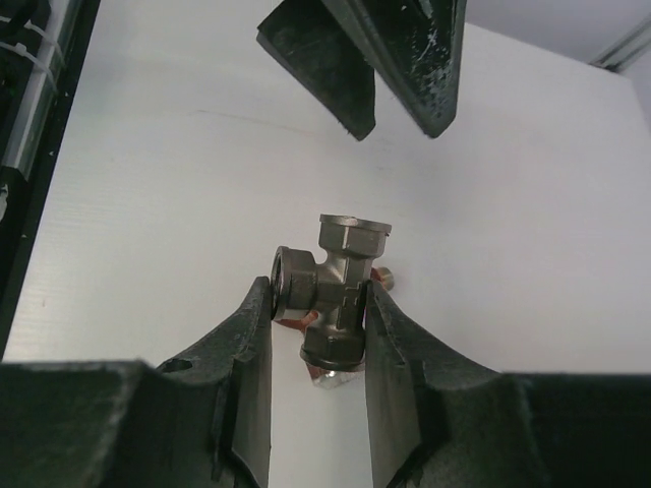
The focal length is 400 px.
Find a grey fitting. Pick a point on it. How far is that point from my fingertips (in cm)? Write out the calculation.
Where the fingertips would meet: pixel (323, 288), depth ≈ 14.9 cm
Grey fitting: pixel (329, 289), depth ≈ 13.4 cm
Forward = object depth − fingertip depth = 13.4 − 14.9 = -1.5 cm
Right of the fingertips ≈ 0.2 cm
Down from the fingertips ≈ -0.1 cm
Straight-line distance = √(forward² + right² + down²) = √((-1.5)² + 0.2² + (-0.1)²) = 1.5 cm
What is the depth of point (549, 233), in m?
0.424
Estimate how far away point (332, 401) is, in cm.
29.0
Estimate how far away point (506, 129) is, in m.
0.460
